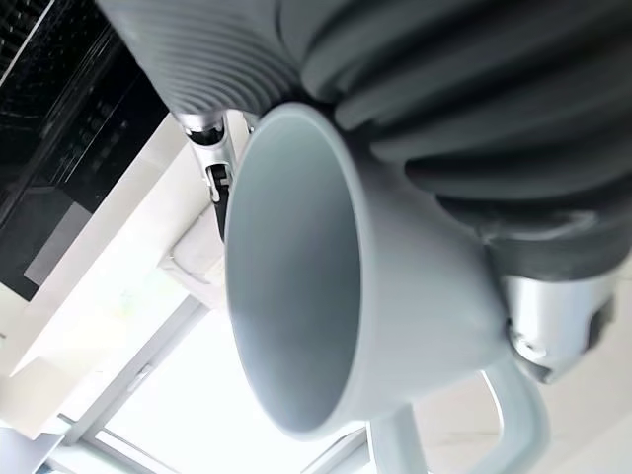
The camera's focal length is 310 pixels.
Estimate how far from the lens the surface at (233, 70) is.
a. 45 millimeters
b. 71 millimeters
b
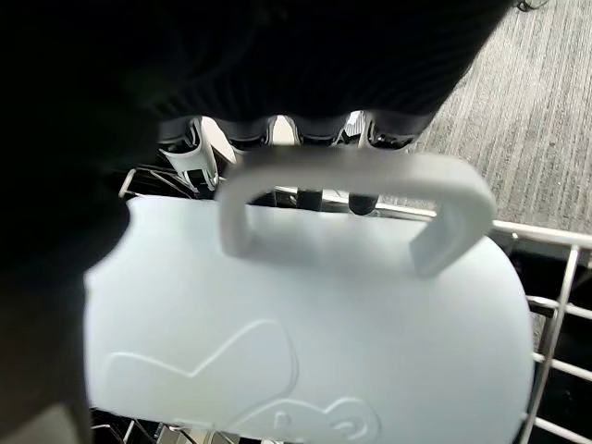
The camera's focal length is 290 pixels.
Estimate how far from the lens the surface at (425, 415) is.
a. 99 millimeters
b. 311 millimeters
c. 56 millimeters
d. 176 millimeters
a
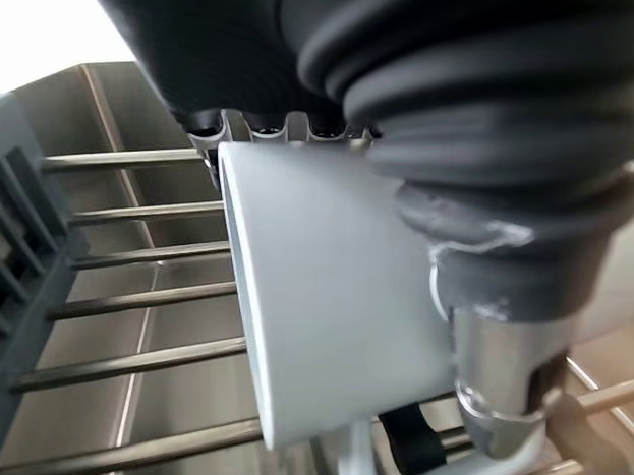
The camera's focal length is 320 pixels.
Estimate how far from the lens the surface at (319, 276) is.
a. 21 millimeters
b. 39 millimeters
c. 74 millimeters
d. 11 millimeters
c
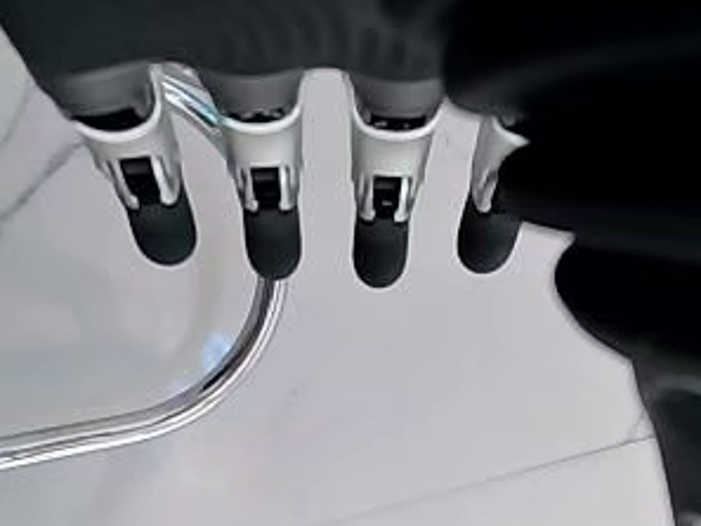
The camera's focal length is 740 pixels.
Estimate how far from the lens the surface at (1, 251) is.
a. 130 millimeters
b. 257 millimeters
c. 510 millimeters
c
